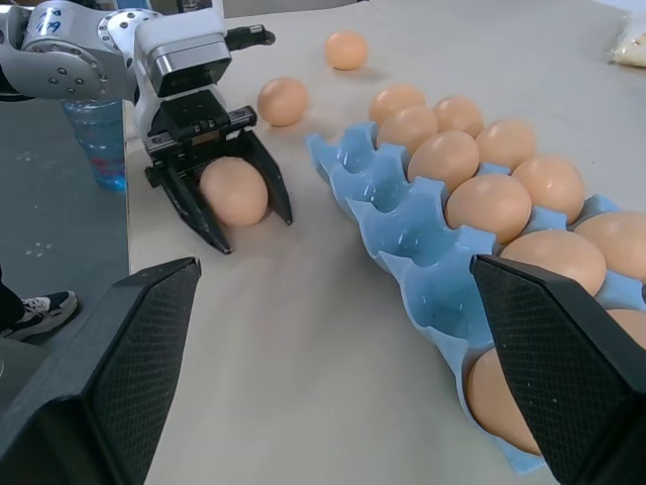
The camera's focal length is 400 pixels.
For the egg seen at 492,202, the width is 4.0 cm.
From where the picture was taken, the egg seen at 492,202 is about 20.6 cm away.
